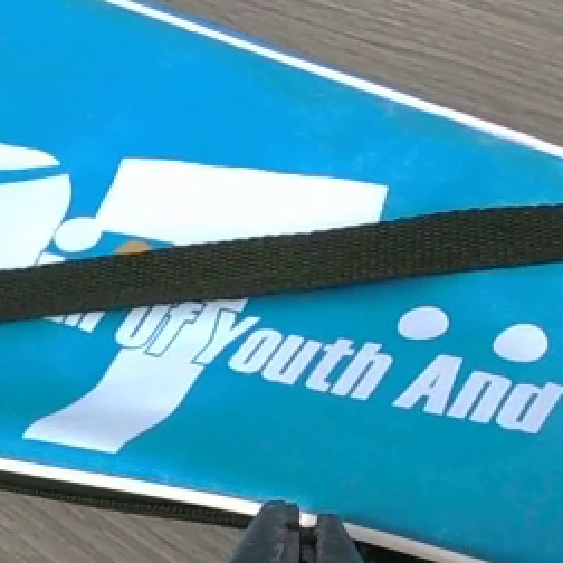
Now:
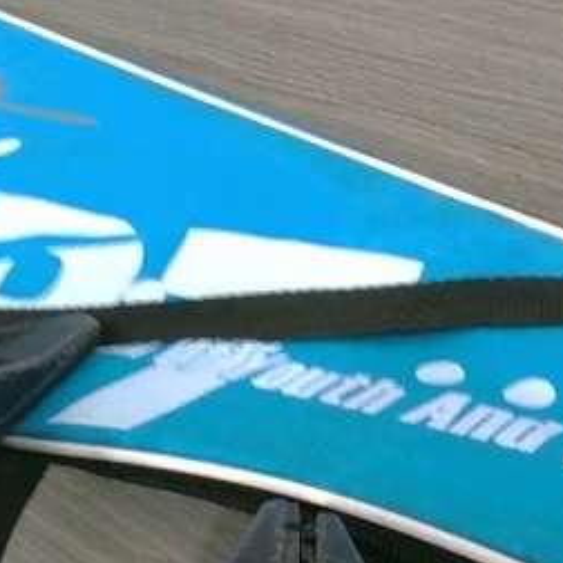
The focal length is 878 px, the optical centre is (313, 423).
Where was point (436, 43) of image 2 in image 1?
out of view
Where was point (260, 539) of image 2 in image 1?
on the gripper
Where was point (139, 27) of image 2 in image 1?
out of view
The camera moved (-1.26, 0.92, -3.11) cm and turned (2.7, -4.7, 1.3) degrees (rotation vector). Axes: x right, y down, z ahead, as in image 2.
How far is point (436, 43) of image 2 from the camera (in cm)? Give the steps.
Same point in image 1: out of view, so can't triangulate
Depth by eye ~ 35.1 cm
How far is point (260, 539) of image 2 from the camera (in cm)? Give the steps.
Same point in image 1: it moves with the camera, so can't triangulate
Depth by eye ~ 12.4 cm
